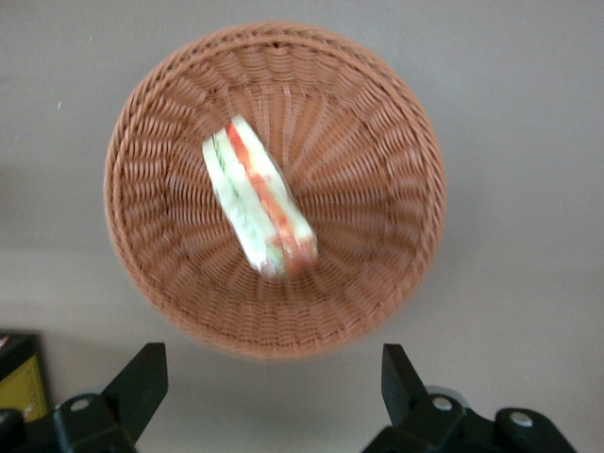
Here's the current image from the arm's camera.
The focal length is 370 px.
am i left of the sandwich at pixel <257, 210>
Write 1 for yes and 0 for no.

0

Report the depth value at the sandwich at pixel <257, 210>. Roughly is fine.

261 millimetres

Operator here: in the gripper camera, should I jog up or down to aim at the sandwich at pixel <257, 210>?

up

